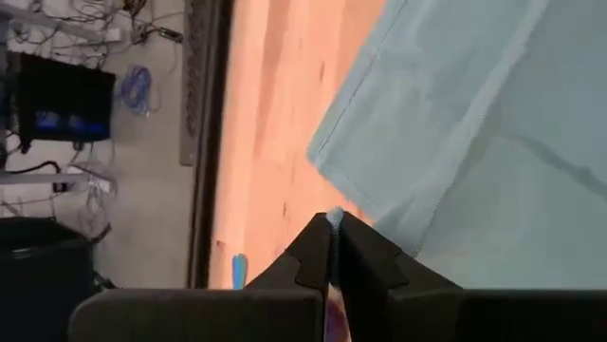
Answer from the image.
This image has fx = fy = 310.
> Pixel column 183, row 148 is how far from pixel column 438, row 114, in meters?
About 0.673 meters, straight-line.
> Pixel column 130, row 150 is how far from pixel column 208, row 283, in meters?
About 2.088 meters, straight-line.
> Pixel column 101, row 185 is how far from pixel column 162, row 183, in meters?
About 0.787 meters, straight-line.
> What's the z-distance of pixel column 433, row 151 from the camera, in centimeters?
It's roughly 23.0 centimeters from the lens.
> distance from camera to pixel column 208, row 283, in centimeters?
The camera is 37.7 centimeters from pixel column 208, row 283.
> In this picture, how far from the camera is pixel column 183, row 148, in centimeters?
76.5 centimeters.
